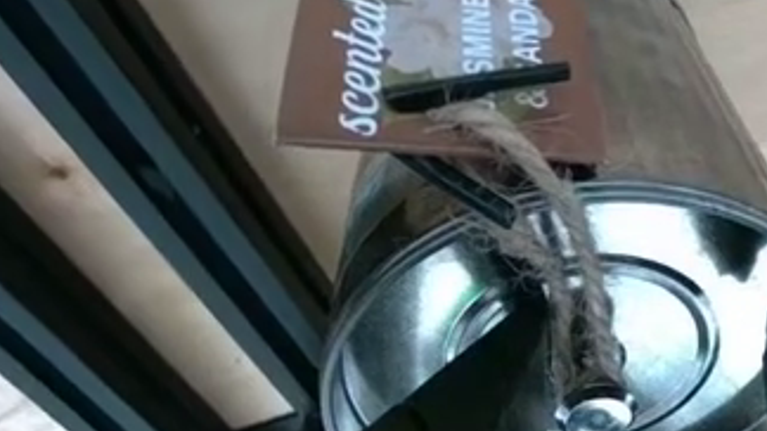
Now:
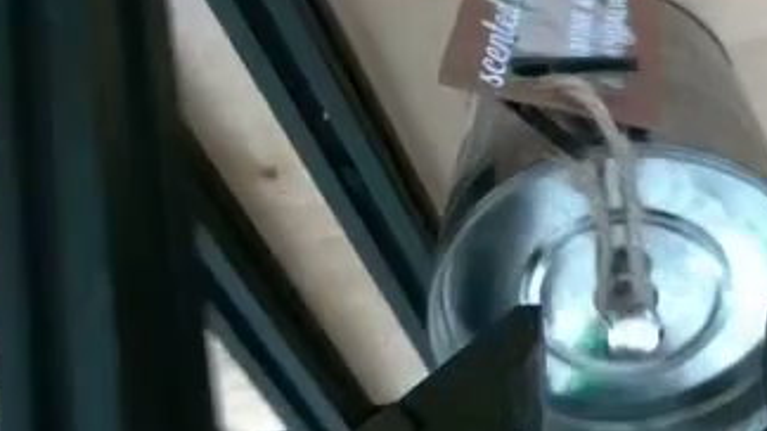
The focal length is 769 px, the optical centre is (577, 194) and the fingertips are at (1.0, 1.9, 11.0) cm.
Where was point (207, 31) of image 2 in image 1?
out of view
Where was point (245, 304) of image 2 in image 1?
[29, 330]
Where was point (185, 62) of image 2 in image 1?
out of view
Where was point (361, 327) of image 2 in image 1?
[195, 349]
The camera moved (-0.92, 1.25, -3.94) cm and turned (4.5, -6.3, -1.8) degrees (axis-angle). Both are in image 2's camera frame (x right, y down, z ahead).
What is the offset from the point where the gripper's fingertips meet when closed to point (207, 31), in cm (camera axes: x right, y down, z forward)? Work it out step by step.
Match in image 1: out of view, so can't triangulate
Depth ≈ 20.4 cm
Right of the camera = (x − centre x) × depth / focal length = (207 − 577) × 20.4 / 769 = -9.8 cm
Down from the camera = (y − centre y) × depth / focal length = (31 − 194) × 20.4 / 769 = -4.3 cm
Offset = (right, down, depth) − fingertips = (-9.8, -4.3, 20.4) − (1.0, 1.9, 11.0) = (-10.8, -6.2, 9.4) cm
If I closed now, would that point be between the fingertips? no
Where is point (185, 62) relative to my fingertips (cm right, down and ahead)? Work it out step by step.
Match in image 1: out of view, so can't triangulate
Depth ≈ 20.9 cm
Right of the camera = (x − centre x) × depth / focal length = (185 − 577) × 20.9 / 769 = -10.7 cm
Down from the camera = (y − centre y) × depth / focal length = (62 − 194) × 20.9 / 769 = -3.6 cm
Offset = (right, down, depth) − fingertips = (-10.7, -3.6, 20.9) − (1.0, 1.9, 11.0) = (-11.7, -5.5, 9.9) cm
If I closed now, would that point be between the fingertips? no
